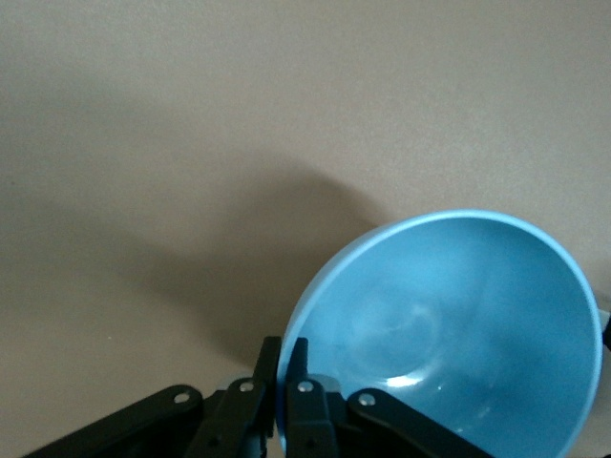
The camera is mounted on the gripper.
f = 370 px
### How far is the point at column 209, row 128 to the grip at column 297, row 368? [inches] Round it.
6 inches

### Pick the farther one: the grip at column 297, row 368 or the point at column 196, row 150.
the point at column 196, row 150

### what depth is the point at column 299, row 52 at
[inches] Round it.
8 inches

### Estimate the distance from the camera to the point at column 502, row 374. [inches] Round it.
7 inches

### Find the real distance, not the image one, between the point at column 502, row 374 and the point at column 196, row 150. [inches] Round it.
8 inches

